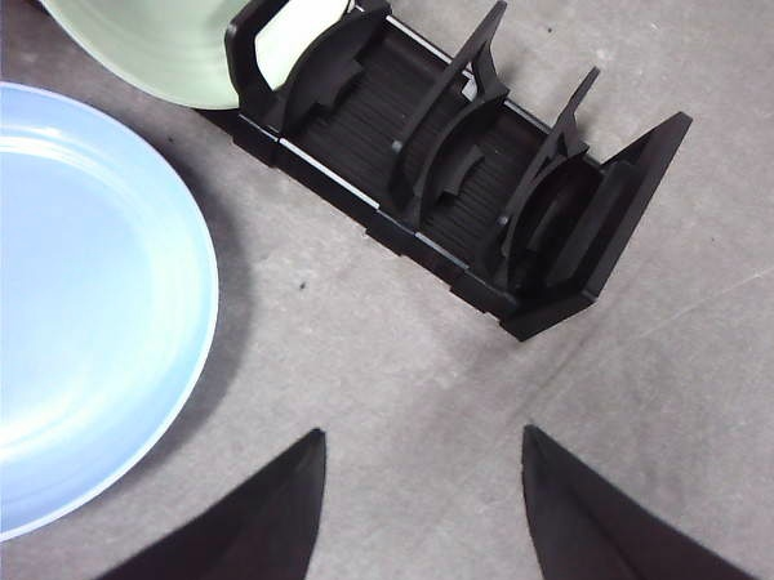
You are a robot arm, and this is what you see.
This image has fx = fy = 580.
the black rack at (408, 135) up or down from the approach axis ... up
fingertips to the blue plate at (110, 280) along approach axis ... 15.6 cm
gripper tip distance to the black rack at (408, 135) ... 16.3 cm
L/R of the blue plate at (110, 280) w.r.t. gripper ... left
